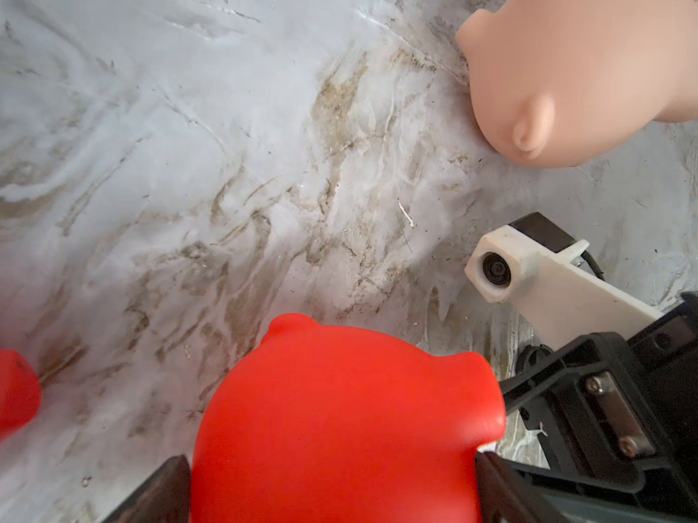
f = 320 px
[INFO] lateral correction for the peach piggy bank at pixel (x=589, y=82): Right.
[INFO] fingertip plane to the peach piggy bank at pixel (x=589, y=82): 0.112m.
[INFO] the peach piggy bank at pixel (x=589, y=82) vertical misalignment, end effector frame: 0.103m up.
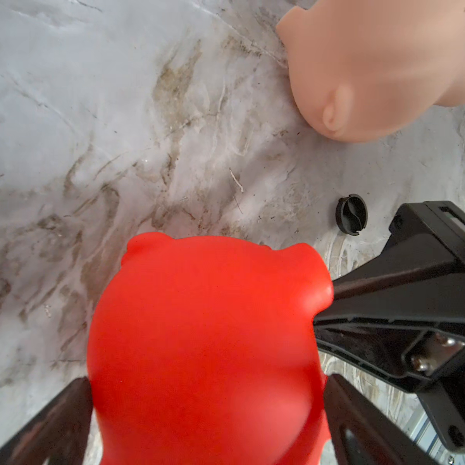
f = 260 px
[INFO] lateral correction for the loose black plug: Right.
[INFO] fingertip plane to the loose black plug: 0.161m.
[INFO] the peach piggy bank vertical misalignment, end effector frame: 0.103m up.
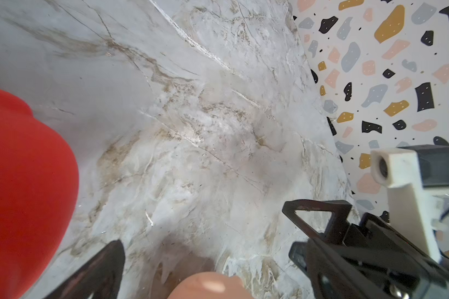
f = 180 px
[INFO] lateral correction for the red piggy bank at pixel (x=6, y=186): Left.
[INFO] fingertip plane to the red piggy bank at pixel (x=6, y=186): 0.008m.
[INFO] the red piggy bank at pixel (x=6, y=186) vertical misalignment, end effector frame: 0.032m up.
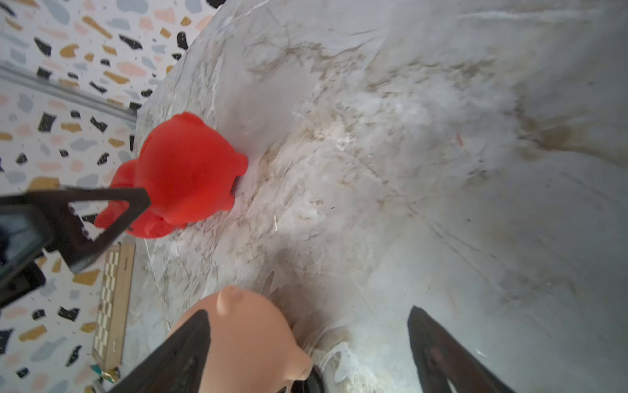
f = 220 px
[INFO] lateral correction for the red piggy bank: Left.
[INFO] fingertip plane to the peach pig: 0.030m.
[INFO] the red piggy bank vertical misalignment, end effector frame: 0.008m up.
